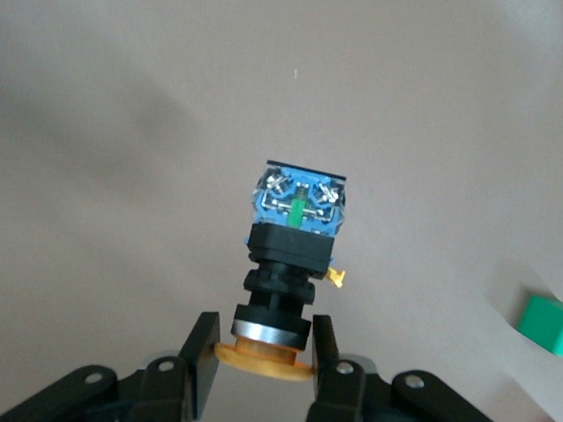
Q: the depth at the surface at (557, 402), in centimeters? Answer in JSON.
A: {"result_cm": 52.3}
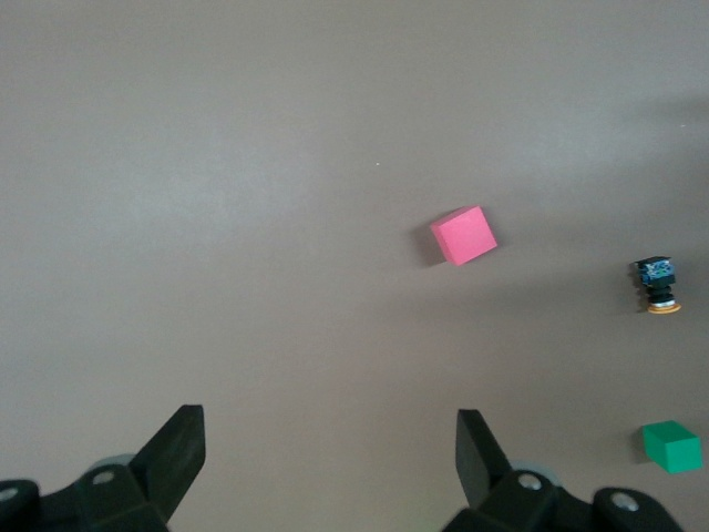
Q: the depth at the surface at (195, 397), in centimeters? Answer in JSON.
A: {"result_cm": 64.8}
